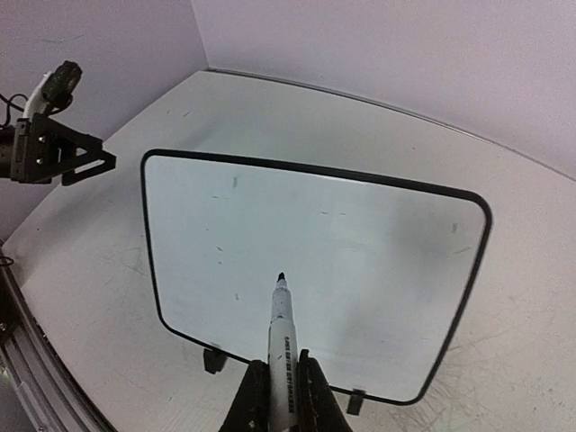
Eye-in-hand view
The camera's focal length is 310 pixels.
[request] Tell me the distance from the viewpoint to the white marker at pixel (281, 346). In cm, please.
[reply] The white marker at pixel (281, 346) sits about 9.5 centimeters away.
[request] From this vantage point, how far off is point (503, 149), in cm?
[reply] Point (503, 149) sits about 47.5 centimeters away.
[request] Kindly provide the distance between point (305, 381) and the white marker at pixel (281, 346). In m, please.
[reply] That's roughly 0.021 meters.
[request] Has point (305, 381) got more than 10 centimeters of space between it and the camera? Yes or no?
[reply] No
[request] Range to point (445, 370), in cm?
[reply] Approximately 28.3 centimeters.
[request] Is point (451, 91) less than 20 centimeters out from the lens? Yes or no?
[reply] No
